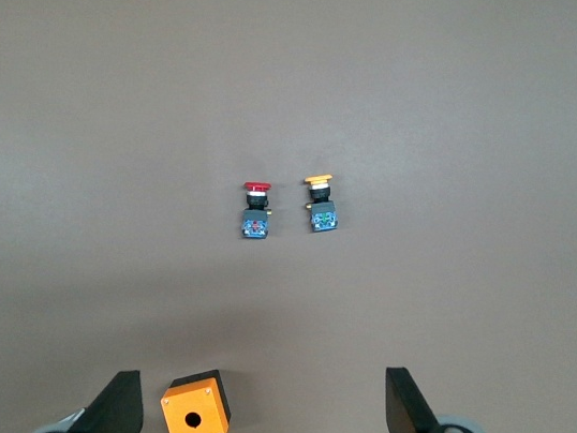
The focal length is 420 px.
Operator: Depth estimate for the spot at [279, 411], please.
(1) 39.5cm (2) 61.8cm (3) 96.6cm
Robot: 2
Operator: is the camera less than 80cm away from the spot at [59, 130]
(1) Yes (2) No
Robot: 1
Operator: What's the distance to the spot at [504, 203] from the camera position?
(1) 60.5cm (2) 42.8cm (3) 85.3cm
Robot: 1
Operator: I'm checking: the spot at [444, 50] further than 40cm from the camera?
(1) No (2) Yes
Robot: 2
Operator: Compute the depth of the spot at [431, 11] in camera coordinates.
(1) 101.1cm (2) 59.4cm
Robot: 2
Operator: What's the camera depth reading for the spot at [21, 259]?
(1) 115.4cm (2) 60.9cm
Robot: 2
